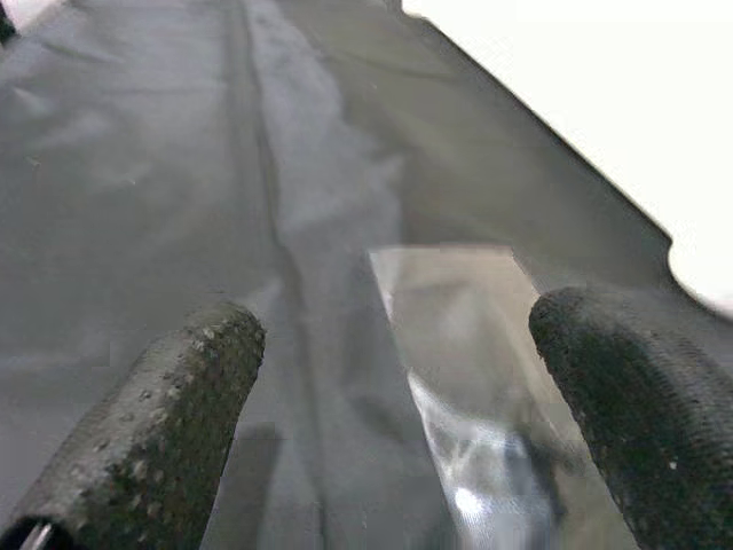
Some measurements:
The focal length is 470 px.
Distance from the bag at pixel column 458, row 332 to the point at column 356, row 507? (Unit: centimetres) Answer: 6.7
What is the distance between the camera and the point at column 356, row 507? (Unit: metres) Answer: 0.118
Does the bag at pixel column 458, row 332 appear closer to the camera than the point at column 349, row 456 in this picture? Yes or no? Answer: No
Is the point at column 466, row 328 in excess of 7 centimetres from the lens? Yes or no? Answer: Yes
